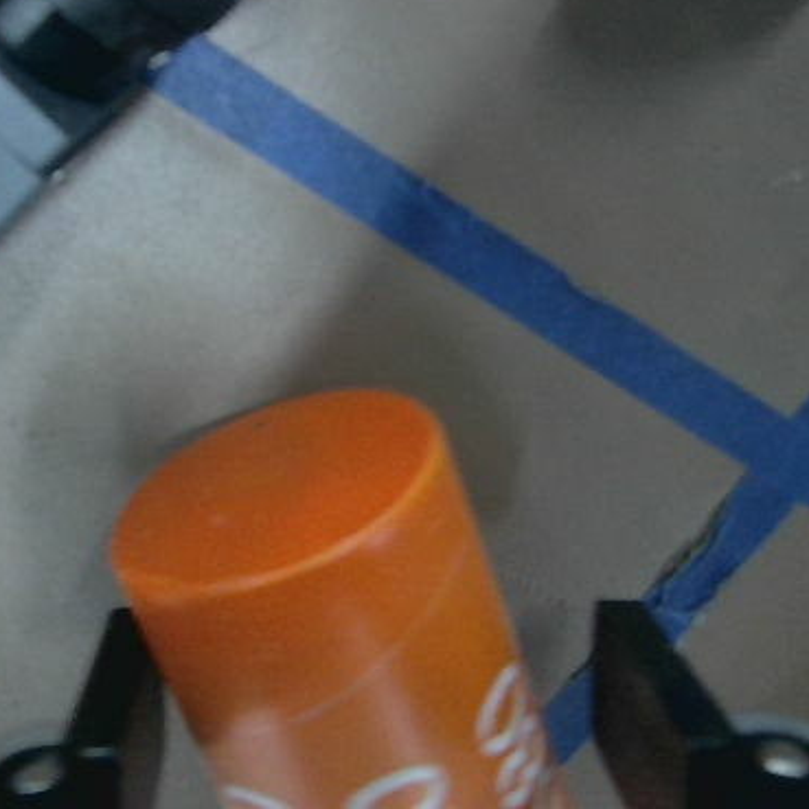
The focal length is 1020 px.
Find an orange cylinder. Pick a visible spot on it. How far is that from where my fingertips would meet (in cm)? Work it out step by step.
Where the fingertips would meet: pixel (372, 651), depth ≈ 16.0 cm
Orange cylinder: pixel (303, 573), depth ≈ 11.1 cm
Forward = object depth - fingertip depth = 11.1 - 16.0 = -4.9 cm
Right of the fingertips ≈ -1.1 cm
Down from the fingertips ≈ -2.6 cm
Distance = sqrt(forward^2 + right^2 + down^2) = sqrt((-4.9)^2 + (-1.1)^2 + (-2.6)^2) = 5.7 cm
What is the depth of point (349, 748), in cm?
11.6
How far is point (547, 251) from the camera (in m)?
0.15
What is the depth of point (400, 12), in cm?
13.9
